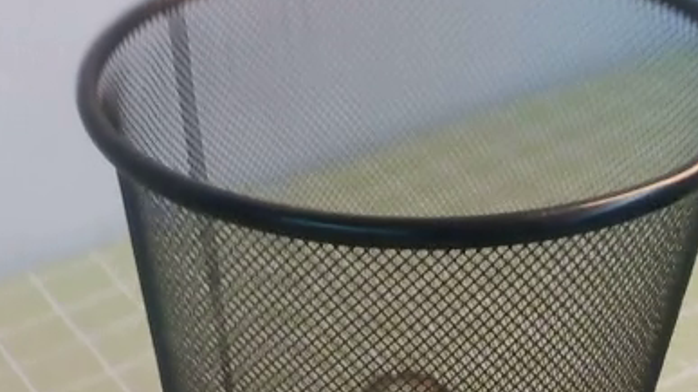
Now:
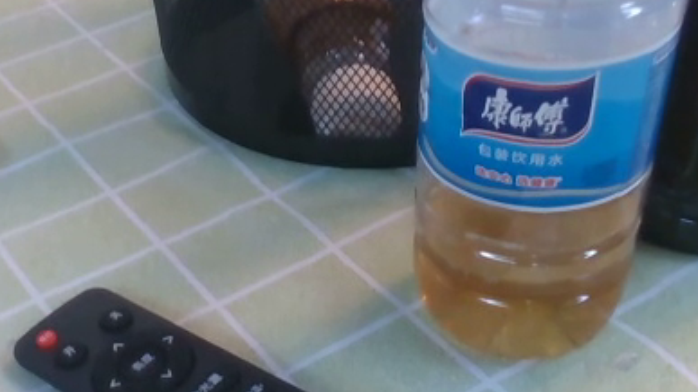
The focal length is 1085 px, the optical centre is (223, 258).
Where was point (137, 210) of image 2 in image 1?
out of view
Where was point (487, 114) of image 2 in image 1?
out of view
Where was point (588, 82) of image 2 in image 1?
out of view
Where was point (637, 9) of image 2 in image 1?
out of view
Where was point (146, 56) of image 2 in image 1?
out of view
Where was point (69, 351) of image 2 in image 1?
out of view
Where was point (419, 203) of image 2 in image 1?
out of view
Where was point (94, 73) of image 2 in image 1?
out of view
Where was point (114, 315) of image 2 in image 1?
out of view
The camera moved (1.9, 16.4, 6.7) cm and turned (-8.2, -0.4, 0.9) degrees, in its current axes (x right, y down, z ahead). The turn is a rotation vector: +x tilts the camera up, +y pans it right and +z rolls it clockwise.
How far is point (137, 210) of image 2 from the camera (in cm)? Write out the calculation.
Same point in image 1: out of view, so can't triangulate
Depth by eye ≈ 41.2 cm
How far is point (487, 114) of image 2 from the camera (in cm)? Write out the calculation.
Same point in image 1: out of view, so can't triangulate
Depth by eye ≈ 27.8 cm
